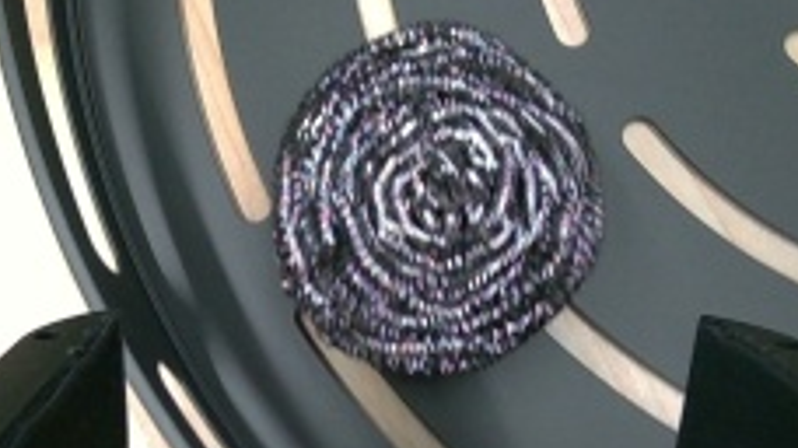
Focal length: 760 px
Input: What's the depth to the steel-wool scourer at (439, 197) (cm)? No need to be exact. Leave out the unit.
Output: 13
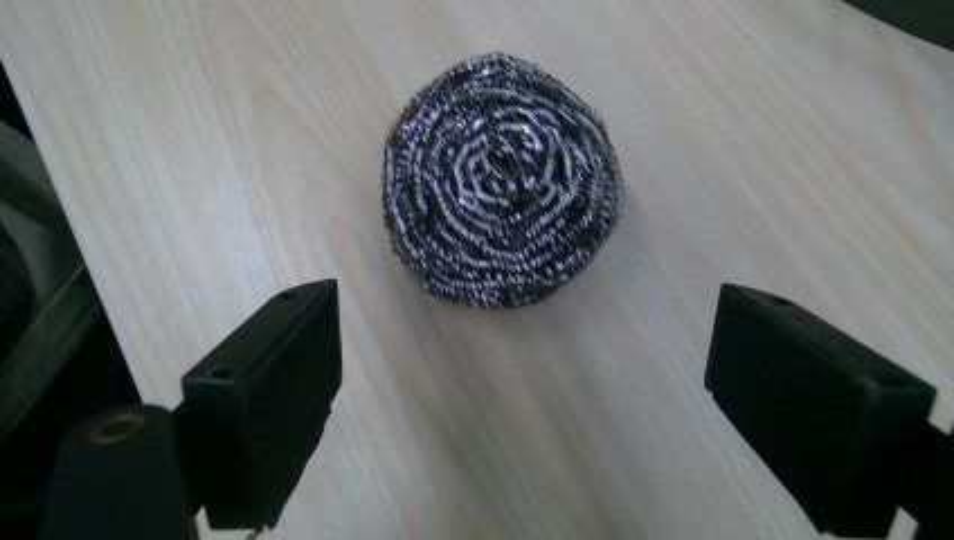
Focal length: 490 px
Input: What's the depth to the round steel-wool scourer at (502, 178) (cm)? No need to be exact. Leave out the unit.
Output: 11
